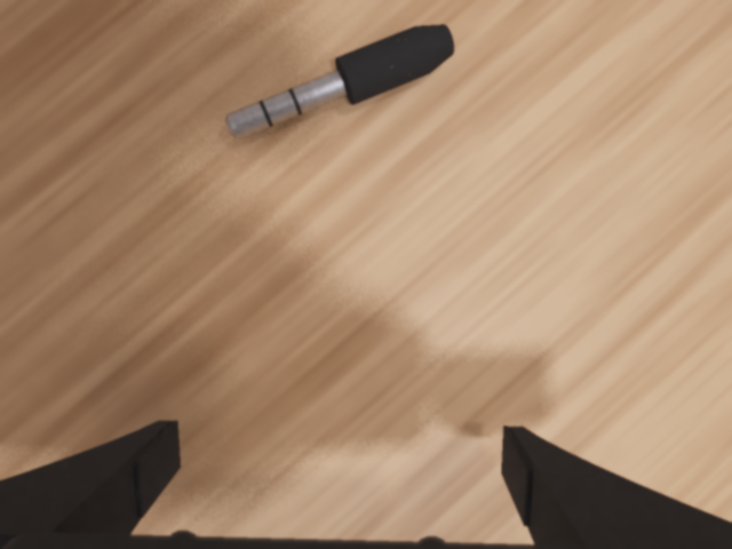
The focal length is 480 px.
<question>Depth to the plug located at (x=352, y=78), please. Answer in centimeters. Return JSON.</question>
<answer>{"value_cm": 11.1}</answer>
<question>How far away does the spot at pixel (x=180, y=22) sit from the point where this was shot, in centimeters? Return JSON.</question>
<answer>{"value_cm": 11.8}</answer>
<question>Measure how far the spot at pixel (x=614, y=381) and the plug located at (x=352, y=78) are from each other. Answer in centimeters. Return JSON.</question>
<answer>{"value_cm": 10.5}</answer>
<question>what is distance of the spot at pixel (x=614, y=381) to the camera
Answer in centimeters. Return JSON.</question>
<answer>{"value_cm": 13.1}</answer>
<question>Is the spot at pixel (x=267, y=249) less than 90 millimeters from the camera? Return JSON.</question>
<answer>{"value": false}</answer>
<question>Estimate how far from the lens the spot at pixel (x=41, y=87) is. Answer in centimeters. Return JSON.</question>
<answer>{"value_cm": 11.6}</answer>
